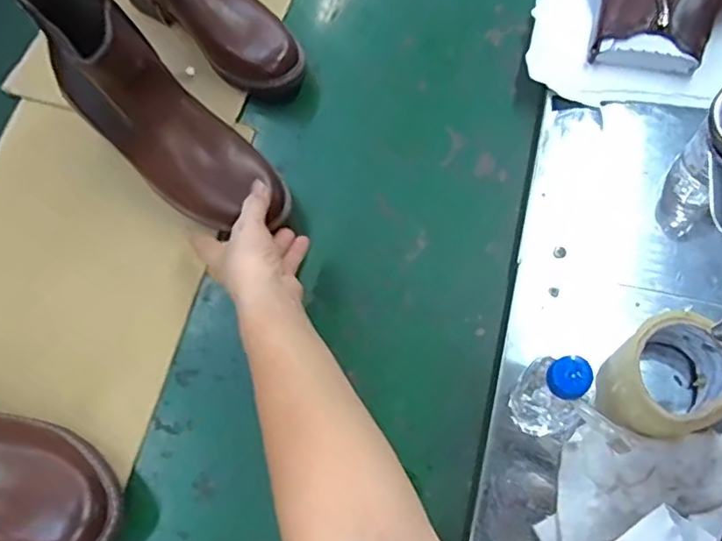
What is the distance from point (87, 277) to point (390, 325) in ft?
0.99

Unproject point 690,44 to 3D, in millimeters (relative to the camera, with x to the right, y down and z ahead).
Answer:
(354, -244, 568)

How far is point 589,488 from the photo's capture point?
1.457 feet

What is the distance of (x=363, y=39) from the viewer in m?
0.69

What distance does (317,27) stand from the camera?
714mm

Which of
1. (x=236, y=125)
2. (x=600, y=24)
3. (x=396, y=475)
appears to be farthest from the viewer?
(x=236, y=125)

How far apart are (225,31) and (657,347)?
552 millimetres

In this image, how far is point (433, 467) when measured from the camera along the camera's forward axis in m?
0.51

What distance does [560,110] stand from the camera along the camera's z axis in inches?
23.08

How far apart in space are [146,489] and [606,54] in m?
0.62

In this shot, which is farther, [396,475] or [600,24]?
[600,24]

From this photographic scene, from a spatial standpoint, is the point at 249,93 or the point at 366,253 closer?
the point at 366,253

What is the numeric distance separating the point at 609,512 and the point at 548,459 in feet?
0.21

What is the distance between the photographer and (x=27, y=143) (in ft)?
2.12

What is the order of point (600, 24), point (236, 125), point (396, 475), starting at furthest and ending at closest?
point (236, 125) > point (600, 24) > point (396, 475)

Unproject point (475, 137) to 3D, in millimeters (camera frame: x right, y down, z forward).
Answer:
(128, -145, 619)

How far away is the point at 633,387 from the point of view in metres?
0.43

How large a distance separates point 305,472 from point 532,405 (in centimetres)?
22.8

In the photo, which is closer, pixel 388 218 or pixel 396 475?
pixel 396 475

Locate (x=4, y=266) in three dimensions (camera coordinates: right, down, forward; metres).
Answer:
(-0.327, -0.002, 0.626)

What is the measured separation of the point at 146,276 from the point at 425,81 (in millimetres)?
362

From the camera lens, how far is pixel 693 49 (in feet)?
1.86

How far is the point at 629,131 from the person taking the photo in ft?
1.87
